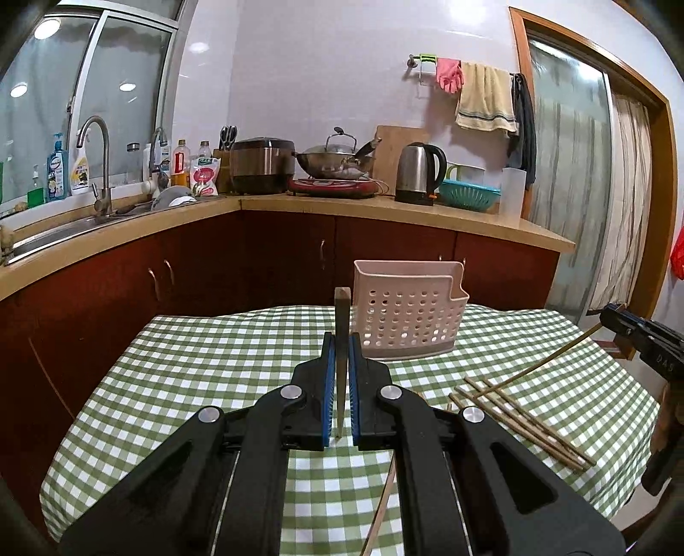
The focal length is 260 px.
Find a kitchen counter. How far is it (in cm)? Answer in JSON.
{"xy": [384, 205], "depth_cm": 78.5}
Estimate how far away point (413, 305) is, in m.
0.367
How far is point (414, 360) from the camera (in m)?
0.401
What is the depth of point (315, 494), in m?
0.189
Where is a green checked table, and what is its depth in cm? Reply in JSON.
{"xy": [205, 367], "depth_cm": 34.6}
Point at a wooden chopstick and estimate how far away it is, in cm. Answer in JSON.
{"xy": [342, 316], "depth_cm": 11.0}
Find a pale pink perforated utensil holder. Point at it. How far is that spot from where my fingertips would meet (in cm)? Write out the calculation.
Where the fingertips would meet: at (341, 345), depth ≈ 13.1 cm
Pale pink perforated utensil holder: at (410, 316), depth ≈ 37.4 cm
Forward = object depth - fingertip depth = 37.4 - 13.1 = 24.3 cm
Right of the fingertips ≈ 9.9 cm
Down from the fingertips ≈ 2.4 cm
Straight-line distance = sqrt(forward^2 + right^2 + down^2) = sqrt(24.3^2 + 9.9^2 + 2.4^2) = 26.3 cm
